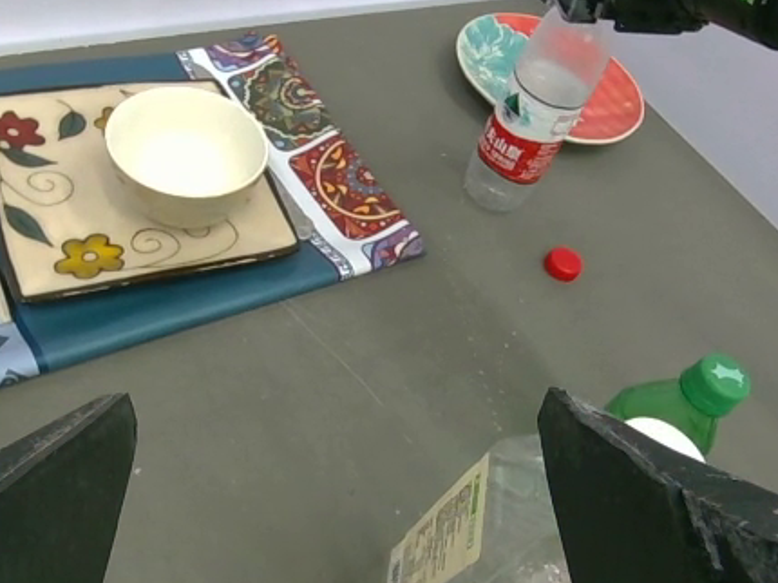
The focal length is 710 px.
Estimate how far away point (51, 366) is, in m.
0.457
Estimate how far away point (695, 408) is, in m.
0.385
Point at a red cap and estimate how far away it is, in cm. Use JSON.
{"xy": [563, 263], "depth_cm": 62.2}
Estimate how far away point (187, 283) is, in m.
0.520
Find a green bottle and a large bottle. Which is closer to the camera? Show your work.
Green bottle: pixel (711, 388), depth: about 37.7 cm
Large bottle: pixel (559, 67), depth: about 54.0 cm
Comparison: 37.7 < 54.0
Answer: green bottle
